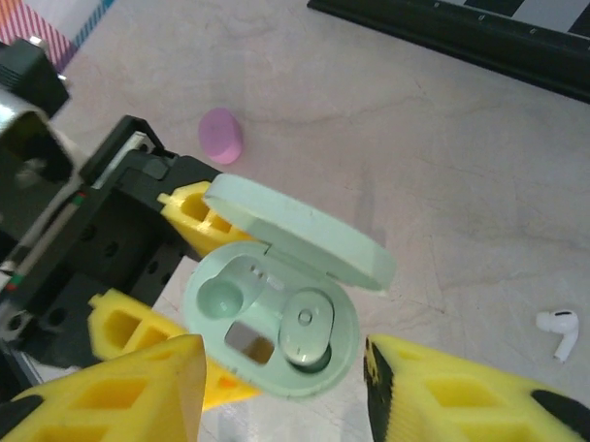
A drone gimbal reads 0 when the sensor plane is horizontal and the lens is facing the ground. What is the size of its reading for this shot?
about 27°
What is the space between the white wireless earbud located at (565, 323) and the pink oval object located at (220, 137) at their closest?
about 280 mm
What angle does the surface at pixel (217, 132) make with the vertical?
about 89°
